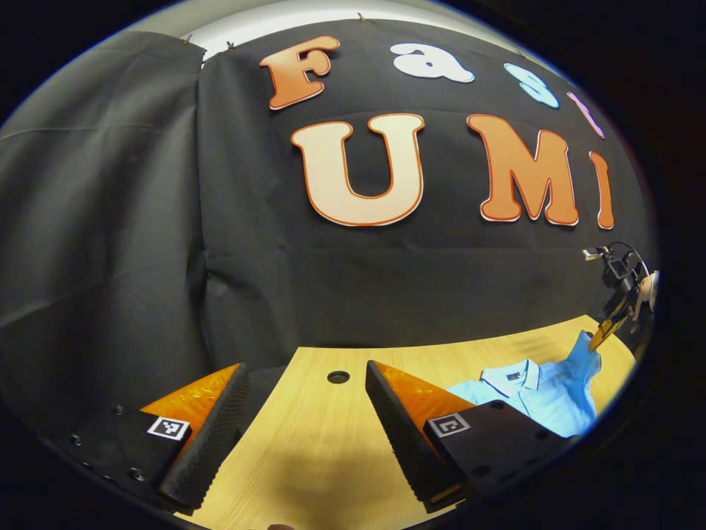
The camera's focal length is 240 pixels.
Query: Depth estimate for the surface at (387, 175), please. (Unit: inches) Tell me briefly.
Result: In camera coordinates, the surface at (387, 175) has a depth of 21.3 in.
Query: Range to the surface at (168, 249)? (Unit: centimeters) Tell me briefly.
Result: Looking through the camera, the surface at (168, 249) is about 42.8 cm away.
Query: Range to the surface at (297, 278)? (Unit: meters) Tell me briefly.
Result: The depth of the surface at (297, 278) is 0.634 m.
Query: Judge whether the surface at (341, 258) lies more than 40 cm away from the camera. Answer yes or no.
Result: yes
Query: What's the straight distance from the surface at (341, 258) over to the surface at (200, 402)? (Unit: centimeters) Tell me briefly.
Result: As the crow flies, the surface at (341, 258) to the surface at (200, 402) is 54.7 cm.
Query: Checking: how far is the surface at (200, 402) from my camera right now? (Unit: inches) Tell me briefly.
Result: The surface at (200, 402) has a depth from the camera of 3.0 in.
